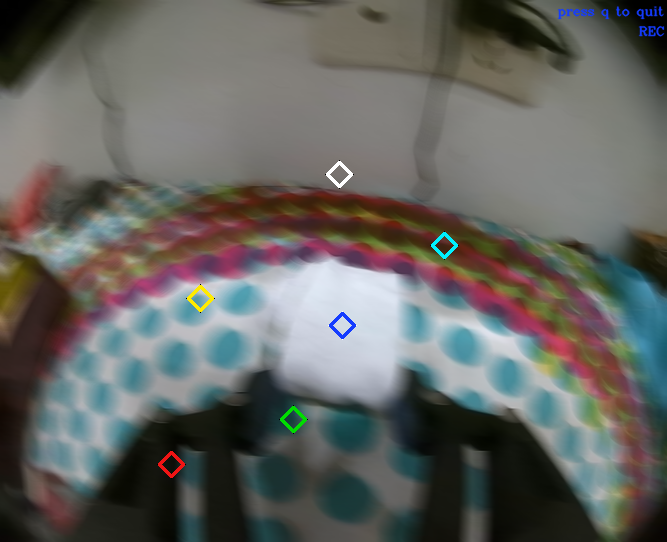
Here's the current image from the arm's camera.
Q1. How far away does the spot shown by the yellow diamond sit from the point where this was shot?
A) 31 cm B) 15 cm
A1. B

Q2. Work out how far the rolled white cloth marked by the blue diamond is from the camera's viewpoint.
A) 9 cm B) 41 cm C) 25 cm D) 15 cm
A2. A

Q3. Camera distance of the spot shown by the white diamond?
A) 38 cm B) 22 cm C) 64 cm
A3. B

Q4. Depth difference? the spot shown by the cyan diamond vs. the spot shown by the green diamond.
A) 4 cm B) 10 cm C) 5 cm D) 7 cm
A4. D

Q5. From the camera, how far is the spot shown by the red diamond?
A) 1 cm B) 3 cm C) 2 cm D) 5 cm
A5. D

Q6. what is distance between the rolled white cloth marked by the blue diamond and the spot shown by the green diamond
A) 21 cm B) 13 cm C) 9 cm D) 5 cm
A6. D

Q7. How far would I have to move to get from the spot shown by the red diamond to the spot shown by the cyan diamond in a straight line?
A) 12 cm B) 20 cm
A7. B

